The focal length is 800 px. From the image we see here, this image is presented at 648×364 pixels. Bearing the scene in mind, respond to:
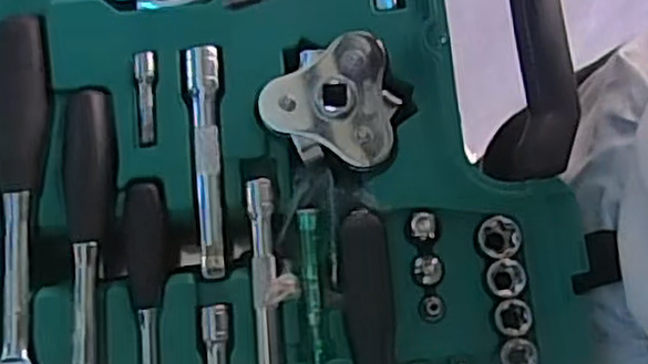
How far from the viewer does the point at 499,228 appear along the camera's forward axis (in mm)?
414

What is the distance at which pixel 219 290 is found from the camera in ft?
1.360

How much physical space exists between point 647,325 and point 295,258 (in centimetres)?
17.9

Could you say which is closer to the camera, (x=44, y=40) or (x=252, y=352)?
(x=252, y=352)

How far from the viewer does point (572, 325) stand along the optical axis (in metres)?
0.401

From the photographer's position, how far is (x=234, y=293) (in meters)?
0.413

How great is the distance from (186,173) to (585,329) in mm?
223

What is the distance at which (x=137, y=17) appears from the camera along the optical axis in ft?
1.473

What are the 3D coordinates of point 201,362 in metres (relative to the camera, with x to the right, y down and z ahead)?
(-0.061, 0.091, 0.405)

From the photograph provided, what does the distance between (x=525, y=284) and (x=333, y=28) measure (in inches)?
6.78

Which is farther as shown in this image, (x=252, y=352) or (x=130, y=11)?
(x=130, y=11)

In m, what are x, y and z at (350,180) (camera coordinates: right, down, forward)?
(0.015, -0.001, 0.427)

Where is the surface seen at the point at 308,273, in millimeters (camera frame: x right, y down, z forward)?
(-8, 47, 412)

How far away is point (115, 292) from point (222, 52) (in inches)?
5.55

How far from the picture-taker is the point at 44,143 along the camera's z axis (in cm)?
44.0

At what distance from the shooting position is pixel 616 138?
0.447 m

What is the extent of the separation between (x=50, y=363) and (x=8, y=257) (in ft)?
0.200

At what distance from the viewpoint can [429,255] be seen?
419mm

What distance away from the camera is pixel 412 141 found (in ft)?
1.405

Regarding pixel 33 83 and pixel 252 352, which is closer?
pixel 252 352

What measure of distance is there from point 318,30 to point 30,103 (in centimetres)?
16.4
